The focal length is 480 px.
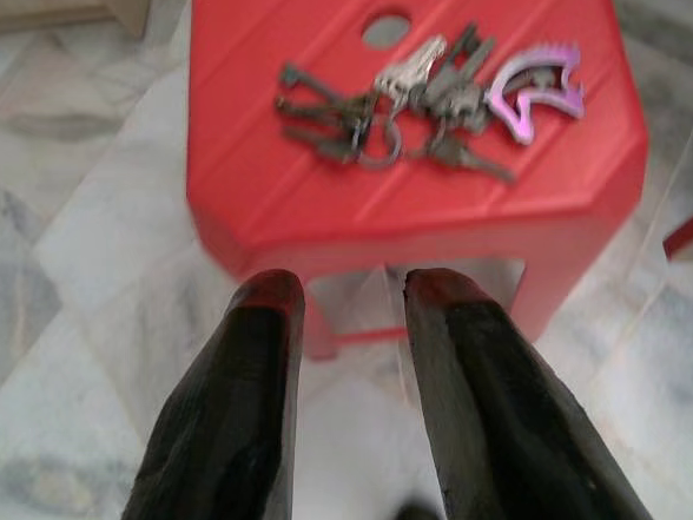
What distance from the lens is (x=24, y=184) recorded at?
2.837 feet

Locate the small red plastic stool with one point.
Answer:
(319, 217)

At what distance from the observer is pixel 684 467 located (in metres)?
0.612

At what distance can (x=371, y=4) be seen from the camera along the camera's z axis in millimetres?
316

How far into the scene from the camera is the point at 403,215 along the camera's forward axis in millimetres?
270

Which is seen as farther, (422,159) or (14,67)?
(14,67)

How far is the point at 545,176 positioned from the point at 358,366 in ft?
1.579

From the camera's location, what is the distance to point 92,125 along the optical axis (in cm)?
87.2

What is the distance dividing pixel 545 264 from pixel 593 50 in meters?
0.142

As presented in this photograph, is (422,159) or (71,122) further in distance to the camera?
(71,122)

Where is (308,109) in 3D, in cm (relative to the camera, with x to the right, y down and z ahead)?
(-2.4, -9.3, 28.9)

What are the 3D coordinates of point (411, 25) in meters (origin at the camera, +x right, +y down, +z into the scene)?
(0.043, -0.154, 0.307)

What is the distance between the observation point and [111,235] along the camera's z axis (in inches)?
31.96

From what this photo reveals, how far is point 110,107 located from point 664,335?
0.987 metres

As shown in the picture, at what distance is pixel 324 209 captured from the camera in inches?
11.05

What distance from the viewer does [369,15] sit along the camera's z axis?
12.38 inches

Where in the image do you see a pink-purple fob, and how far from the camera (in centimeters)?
[523, 118], 26.8 centimeters

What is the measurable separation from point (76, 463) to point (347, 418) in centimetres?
42.2

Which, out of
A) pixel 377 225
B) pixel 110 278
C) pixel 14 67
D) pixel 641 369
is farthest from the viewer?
pixel 14 67
